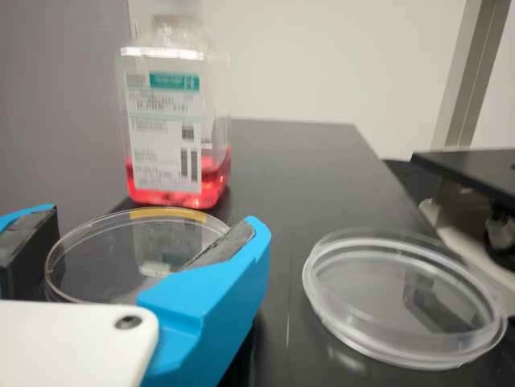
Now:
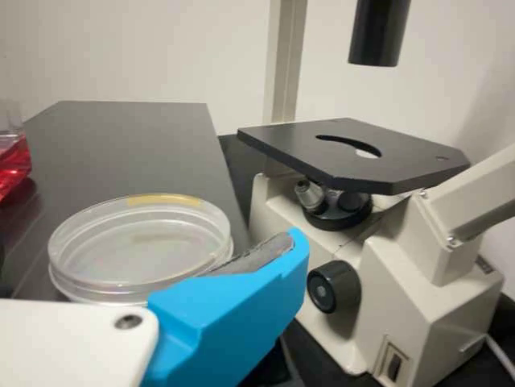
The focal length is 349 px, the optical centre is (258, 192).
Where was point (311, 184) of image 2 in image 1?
[509, 218]
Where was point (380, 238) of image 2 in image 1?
out of view
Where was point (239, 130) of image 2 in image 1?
[414, 155]
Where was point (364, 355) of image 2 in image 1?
out of view
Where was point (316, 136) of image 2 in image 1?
[511, 166]
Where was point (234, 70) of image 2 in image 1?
[373, 90]
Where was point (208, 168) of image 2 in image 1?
[386, 191]
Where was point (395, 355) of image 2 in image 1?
out of view
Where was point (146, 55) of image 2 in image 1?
[288, 76]
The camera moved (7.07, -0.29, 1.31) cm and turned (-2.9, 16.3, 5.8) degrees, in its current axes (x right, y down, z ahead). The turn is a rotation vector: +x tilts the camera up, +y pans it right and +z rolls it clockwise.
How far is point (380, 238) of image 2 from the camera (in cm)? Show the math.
In image 1: out of view, so can't triangulate
Depth ≈ 30.6 cm
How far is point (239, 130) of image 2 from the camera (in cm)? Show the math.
In image 1: (414, 155)
Lens distortion: small
Without the rotation = (414, 155) rotated by (2.9, -16.3, -5.8) degrees = (302, 131)
Shift in x = 302 − 239 = 63 px
Pixels from centre = 302 − 258 = 44 px
Depth = (focal length × move right − pixels from centre × move ahead) ÷ shift = (349 × 7.07 − 44 × 1.31) ÷ 63 = (2467.43 − 57.64) ÷ 63 = 2409.79 ÷ 63 = 38.3 cm
